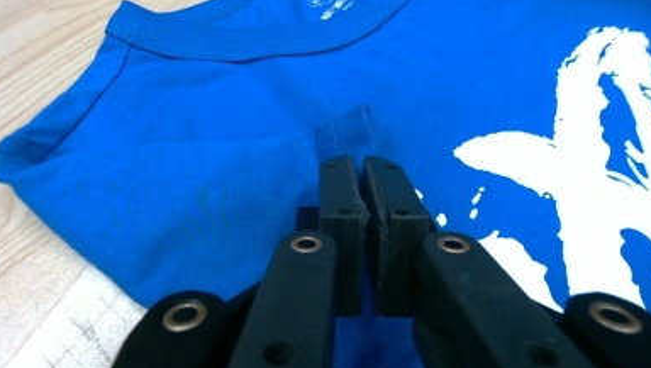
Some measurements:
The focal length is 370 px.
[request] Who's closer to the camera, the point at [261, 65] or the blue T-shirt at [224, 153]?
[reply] blue T-shirt at [224, 153]
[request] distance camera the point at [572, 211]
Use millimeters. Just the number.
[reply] 114
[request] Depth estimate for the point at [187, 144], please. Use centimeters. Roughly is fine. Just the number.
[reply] 11
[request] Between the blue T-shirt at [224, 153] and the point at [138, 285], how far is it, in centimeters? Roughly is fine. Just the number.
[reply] 4
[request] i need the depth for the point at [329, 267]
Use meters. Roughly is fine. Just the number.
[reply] 0.07
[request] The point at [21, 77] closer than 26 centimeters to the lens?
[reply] yes
